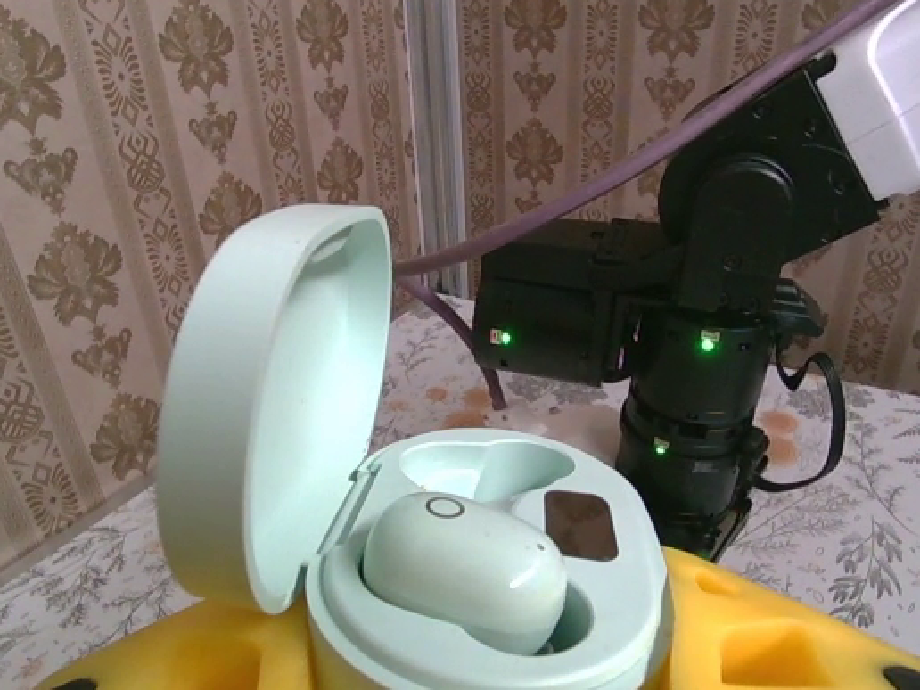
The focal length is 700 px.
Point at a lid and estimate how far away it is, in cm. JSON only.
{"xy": [280, 412], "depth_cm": 9.4}
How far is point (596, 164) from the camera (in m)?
0.72
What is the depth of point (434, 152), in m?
0.79
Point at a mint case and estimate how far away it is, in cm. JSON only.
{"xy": [414, 660], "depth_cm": 6.5}
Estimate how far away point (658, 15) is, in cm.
62.9
